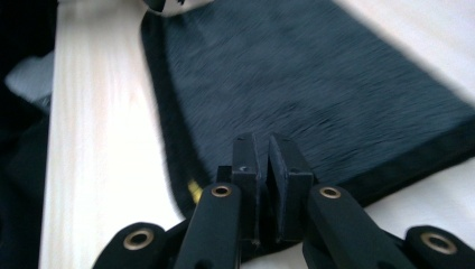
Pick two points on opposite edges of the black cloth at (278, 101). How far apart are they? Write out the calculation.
Real size ≈ 16.9 cm
Opposite edges: (159, 107), (453, 94)
Apparent size = √((453 - 159)² + (107 - 94)²) = 294 px
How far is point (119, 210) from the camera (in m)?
0.14
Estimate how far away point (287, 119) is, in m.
0.14
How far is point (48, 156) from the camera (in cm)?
17.3
